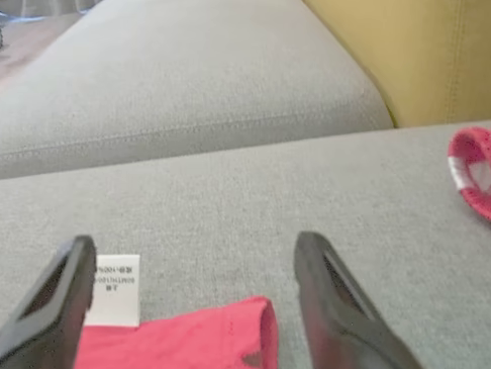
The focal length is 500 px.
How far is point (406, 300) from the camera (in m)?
0.213
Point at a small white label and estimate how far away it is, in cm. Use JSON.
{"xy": [116, 290], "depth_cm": 22.4}
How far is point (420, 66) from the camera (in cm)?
51.7
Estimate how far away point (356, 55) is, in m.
0.750
